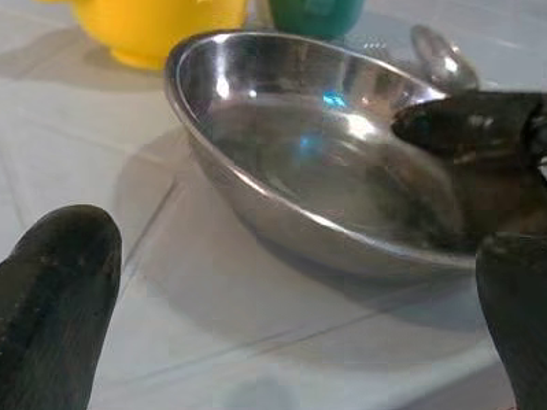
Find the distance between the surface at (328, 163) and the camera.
About 0.264 m.

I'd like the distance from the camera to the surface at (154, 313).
About 0.179 m.

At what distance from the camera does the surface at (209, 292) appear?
About 0.190 m.

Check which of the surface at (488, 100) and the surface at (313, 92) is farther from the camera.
The surface at (313, 92).

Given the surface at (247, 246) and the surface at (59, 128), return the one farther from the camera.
The surface at (59, 128).

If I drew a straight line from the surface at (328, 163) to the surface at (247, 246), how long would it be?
About 0.072 m.

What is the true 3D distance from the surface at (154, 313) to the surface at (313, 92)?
About 0.155 m.

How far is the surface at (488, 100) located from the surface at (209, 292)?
About 0.144 m.

